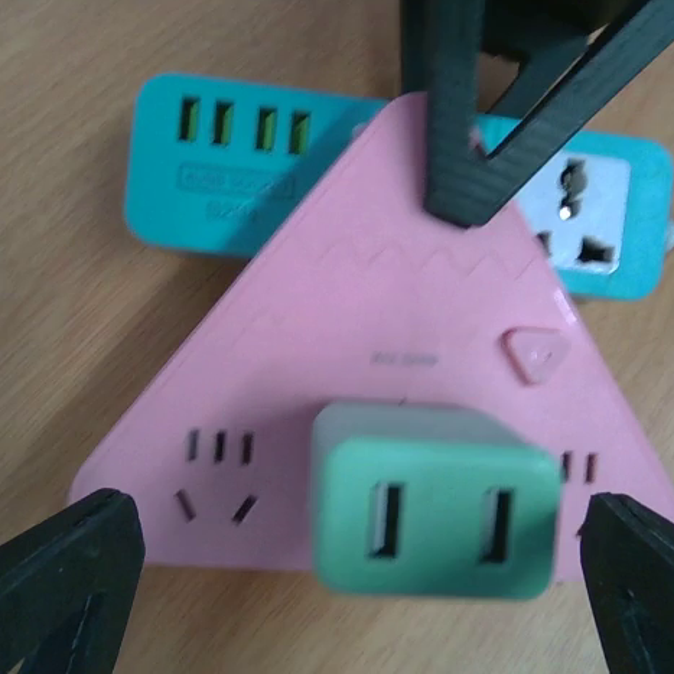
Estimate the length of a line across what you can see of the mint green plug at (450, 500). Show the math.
Actual size ≈ 4.0 cm
Edge pixels: (313, 496), (558, 504)
Size in the image = sqrt((558 - 313)^2 + (504 - 496)^2) = 245 px
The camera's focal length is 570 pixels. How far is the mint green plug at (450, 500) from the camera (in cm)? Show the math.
Depth = focal length * actual size / size in the image = 570 * 4.0 / 245 = 9.3 cm
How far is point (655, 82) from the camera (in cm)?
23.1
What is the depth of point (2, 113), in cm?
19.8
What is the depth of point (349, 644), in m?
0.160
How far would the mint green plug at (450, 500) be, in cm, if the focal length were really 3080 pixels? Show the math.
Depth = focal length * actual size / size in the image = 3080 * 4.0 / 245 = 50.3 cm
